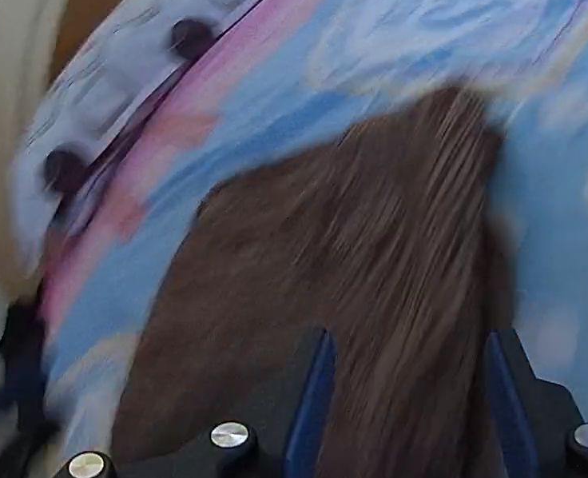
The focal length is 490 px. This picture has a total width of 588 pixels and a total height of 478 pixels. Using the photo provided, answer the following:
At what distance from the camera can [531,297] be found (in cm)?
16.2

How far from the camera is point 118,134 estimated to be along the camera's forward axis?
27.33 inches

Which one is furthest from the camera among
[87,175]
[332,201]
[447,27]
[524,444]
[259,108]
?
[87,175]

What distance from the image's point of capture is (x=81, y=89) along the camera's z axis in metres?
0.665

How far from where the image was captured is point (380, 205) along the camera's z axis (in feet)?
0.598

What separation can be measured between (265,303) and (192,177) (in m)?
0.270

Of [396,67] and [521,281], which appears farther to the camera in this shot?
[396,67]

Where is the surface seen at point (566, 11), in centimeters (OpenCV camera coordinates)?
(15.5, -13.6, 23.4)

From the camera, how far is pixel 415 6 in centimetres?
36.5

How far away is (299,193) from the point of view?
0.237 metres

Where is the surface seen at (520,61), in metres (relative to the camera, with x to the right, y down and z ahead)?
(0.122, -0.099, 0.238)

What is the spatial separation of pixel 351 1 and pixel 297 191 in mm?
325

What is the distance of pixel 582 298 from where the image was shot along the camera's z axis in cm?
14.7

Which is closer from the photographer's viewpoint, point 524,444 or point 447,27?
point 524,444

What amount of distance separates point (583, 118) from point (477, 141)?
2.35 inches

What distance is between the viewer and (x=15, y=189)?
0.661m

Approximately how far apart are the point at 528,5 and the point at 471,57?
0.179 feet

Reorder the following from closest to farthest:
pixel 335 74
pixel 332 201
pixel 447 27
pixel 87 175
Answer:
pixel 332 201, pixel 447 27, pixel 335 74, pixel 87 175

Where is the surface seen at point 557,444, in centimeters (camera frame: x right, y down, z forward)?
(4.0, 3.4, 6.5)

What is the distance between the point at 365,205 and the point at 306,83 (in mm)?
248

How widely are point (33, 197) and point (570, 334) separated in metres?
0.697

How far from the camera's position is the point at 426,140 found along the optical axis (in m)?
0.185

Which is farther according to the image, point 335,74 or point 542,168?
point 335,74
